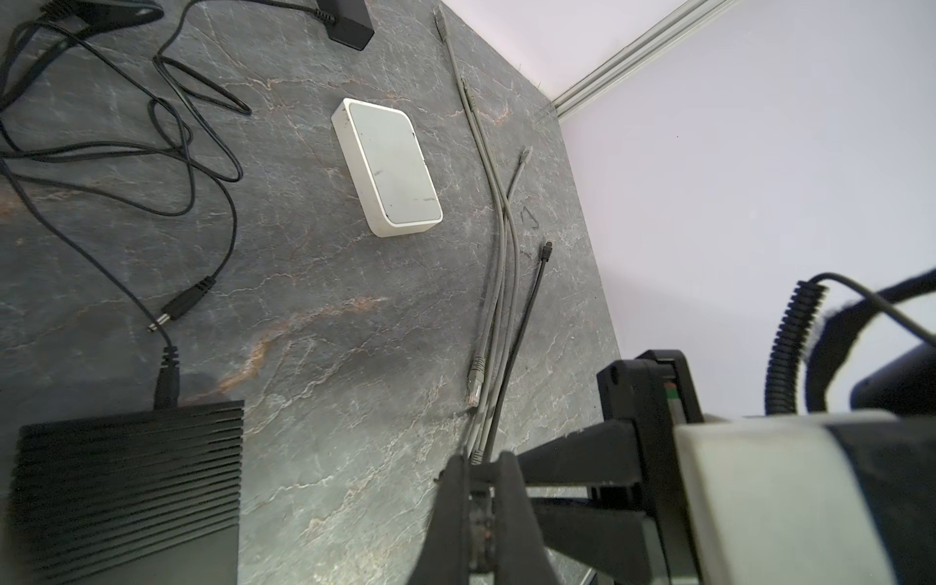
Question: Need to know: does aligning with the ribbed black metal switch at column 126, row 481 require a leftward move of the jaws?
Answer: Yes.

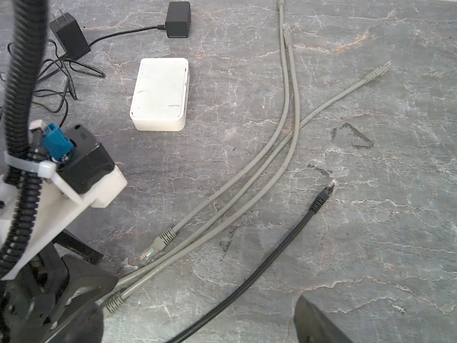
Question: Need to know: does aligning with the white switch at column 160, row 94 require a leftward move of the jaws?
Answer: Yes.

